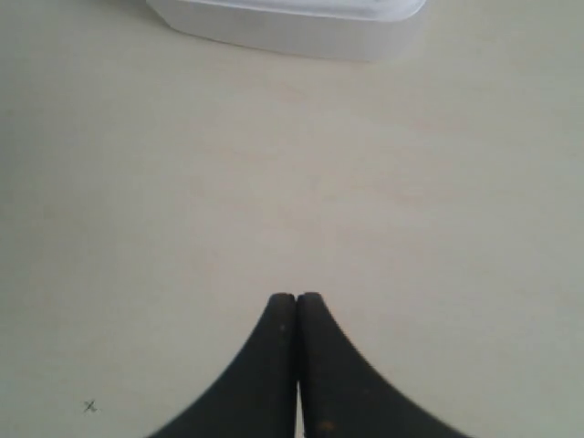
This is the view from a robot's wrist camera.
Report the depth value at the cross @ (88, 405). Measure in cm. about 29.8cm
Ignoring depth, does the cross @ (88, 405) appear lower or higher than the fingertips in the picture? lower
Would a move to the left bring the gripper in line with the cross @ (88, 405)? yes
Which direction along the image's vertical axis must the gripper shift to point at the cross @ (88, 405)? down
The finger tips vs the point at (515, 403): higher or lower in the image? higher
